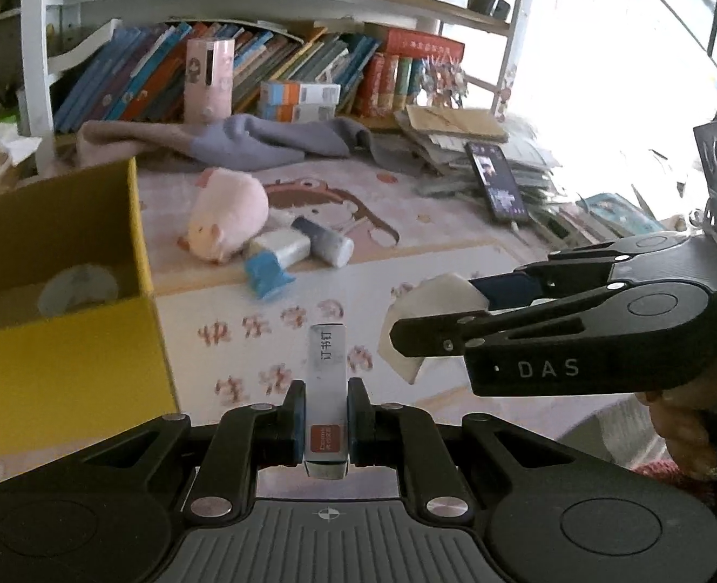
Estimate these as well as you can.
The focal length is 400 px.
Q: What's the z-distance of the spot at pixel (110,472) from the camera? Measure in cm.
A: 6.0 cm
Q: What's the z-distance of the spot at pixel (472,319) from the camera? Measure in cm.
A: 15.5 cm
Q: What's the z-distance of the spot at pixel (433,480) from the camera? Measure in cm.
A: 6.7 cm
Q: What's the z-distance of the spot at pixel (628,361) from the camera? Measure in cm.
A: 9.9 cm
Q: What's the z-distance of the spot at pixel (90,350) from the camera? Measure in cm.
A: 18.8 cm
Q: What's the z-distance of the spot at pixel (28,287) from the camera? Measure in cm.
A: 32.5 cm
